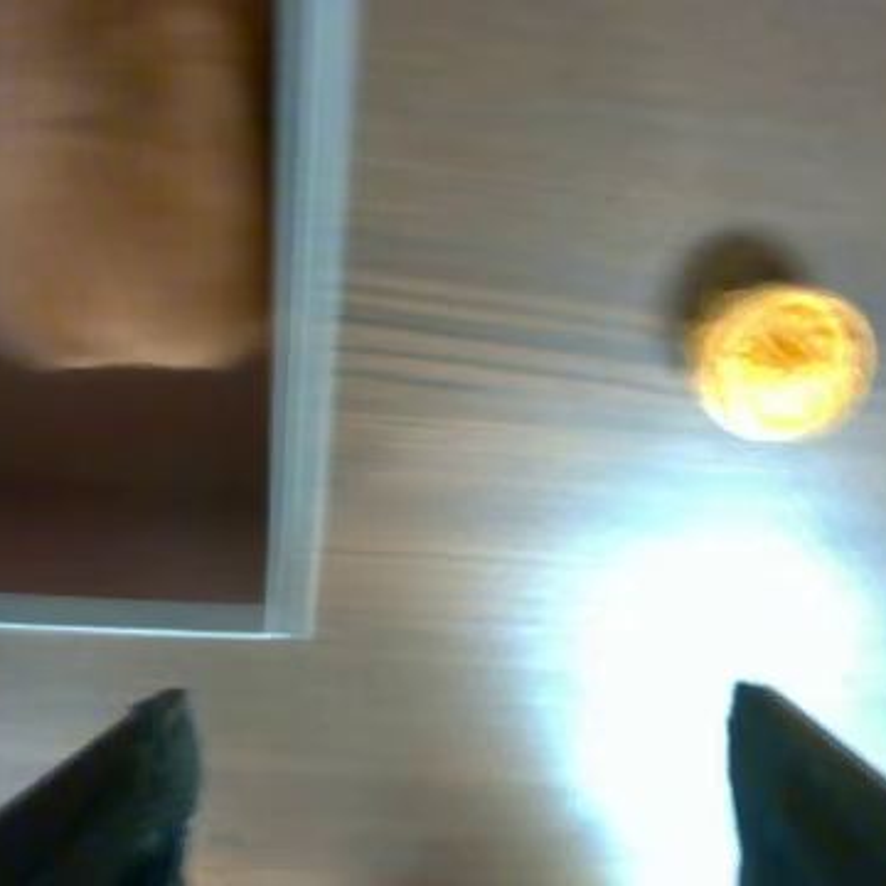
the yellow round toy @ (778, 340) fingertip range (m)	0.215
